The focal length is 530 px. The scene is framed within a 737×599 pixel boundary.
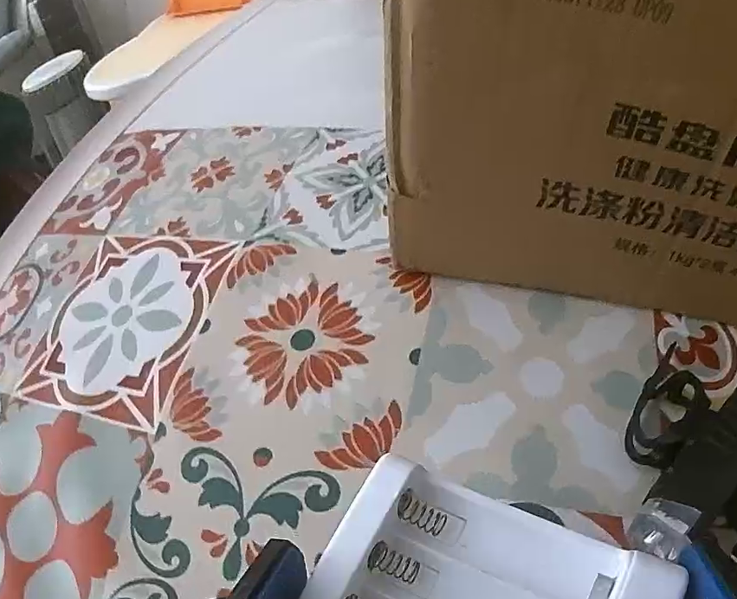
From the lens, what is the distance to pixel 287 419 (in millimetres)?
183

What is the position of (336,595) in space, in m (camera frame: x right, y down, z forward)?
(-0.009, 0.060, 0.097)

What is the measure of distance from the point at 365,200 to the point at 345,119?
8.2 cm

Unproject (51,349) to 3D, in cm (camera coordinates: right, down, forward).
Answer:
(-15.2, 1.5, 22.0)

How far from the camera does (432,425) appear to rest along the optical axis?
0.176 metres

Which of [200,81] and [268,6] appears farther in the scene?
[268,6]

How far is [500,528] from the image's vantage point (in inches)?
4.12

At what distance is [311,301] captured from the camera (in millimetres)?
217

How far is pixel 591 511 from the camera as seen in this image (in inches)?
5.87

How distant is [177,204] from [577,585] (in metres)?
0.257

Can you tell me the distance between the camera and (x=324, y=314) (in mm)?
212

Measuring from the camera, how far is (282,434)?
7.07 inches

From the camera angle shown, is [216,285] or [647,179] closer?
[647,179]

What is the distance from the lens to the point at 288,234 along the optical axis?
0.804ft

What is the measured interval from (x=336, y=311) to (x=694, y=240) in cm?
13.8

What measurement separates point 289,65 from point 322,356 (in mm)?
267

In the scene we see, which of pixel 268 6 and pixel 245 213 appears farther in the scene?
pixel 268 6
